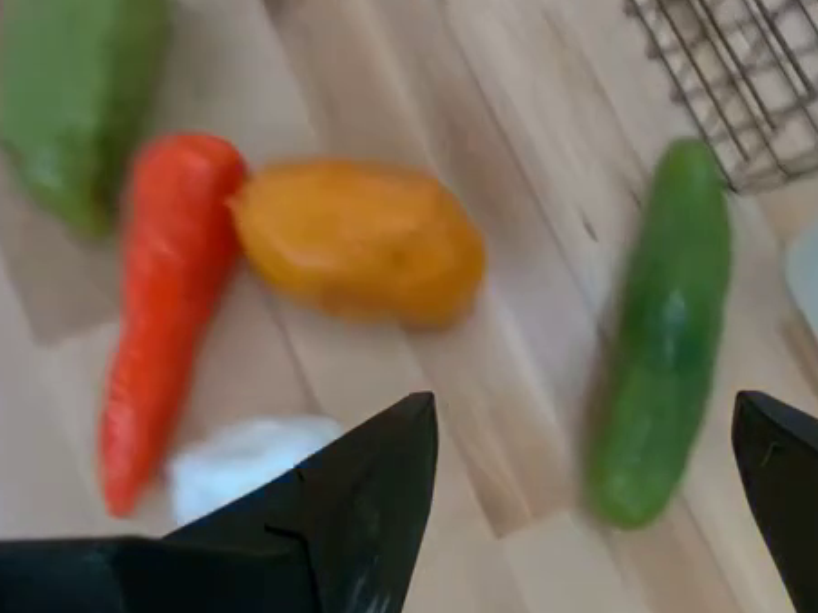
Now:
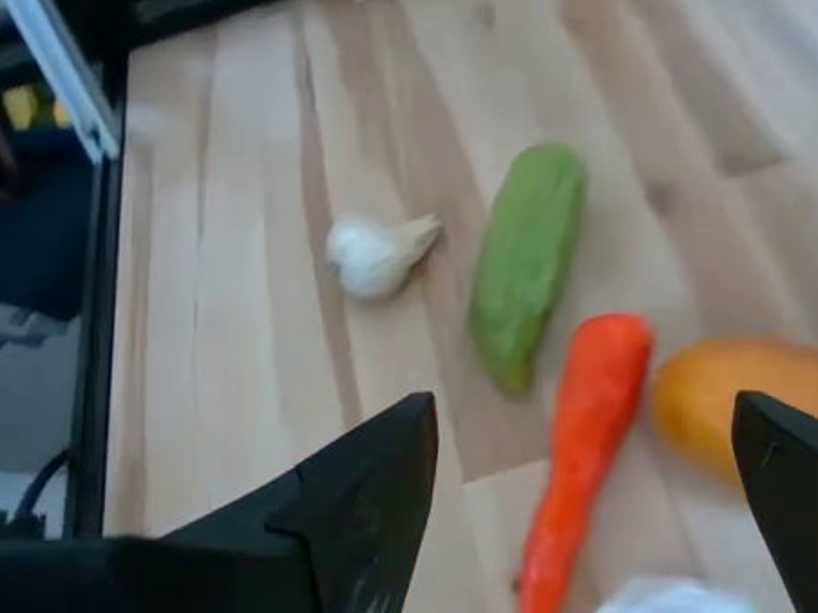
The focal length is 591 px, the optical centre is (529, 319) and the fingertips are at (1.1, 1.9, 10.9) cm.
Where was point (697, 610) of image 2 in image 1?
[267, 444]
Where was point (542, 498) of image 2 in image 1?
[116, 354]
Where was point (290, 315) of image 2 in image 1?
out of view
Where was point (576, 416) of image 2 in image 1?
[147, 258]
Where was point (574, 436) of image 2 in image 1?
[147, 281]
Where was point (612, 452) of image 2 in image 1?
[213, 295]
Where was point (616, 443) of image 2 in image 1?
[216, 285]
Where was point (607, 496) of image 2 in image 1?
[210, 344]
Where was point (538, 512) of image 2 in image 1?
[113, 370]
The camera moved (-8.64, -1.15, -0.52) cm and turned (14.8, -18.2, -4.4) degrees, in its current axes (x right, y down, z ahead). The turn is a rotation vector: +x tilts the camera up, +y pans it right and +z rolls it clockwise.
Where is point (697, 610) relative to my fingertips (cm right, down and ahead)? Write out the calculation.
Same point in image 1: (267, 444)
Lens distortion: small
Without the rotation = (267, 444) rotated by (-14.8, 18.2, 4.4) degrees = (444, 584)
Shift in x = 444 - 697 = -253 px
Pixels from centre = 444 - 529 = -85 px
Depth = (focal length × move right - pixels from centre × move ahead) / shift = (591 × (-8.64) - (-85) × (-0.52)) / (-253) = (-5106.24 - 44.2) / (-253) = -5150.44 / (-253) = 20.4 cm
Right of the camera ≈ 5.9 cm
Down from the camera ≈ 10.2 cm
Offset = (right, down, depth) - fingertips = (5.9, 10.2, 20.4) - (1.1, 1.9, 10.9) = (4.8, 8.3, 9.5) cm
Between the fingers? no
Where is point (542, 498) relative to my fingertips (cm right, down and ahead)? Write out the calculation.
Same point in image 1: (116, 354)
Lens distortion: small
Without the rotation = (116, 354) rotated by (-14.8, 18.2, 4.4) degrees = (335, 474)
Shift in x = 335 - 542 = -207 px
Pixels from centre = 335 - 529 = -194 px
Depth = (focal length × move right - pixels from centre × move ahead) / shift = (591 × (-8.64) - (-194) × (-0.52)) / (-207) = (-5106.24 - 100.88) / (-207) = -5207.12 / (-207) = 25.2 cm
Right of the camera = (x - centre x) × depth / focal length = (542 - 529) × 25.2 / 591 = 0.6 cm
Down from the camera = (y - centre y) × depth / focal length = (498 - 319) × 25.2 / 591 = 7.6 cm
Offset = (right, down, depth) - fingertips = (0.6, 7.6, 25.2) - (1.1, 1.9, 10.9) = (-0.5, 5.7, 14.3) cm
Between the fingers? no
